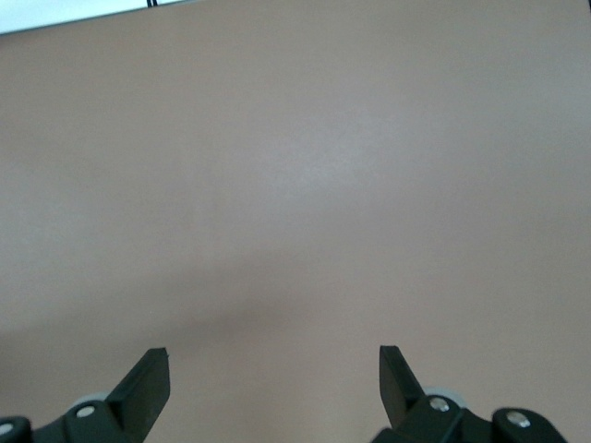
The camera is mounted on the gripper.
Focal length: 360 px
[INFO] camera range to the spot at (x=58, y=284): 0.61m.
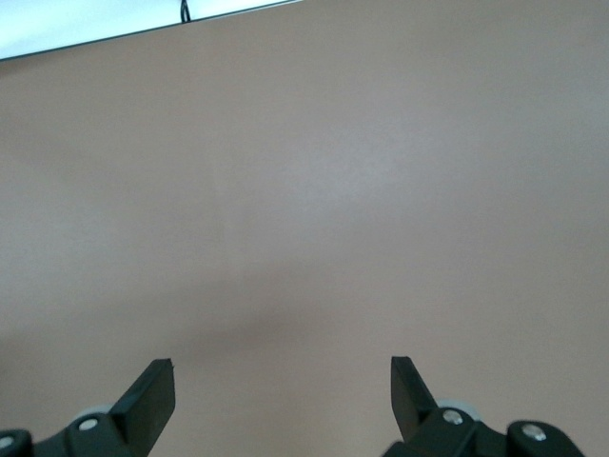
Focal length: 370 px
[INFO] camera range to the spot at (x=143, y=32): 0.62m.
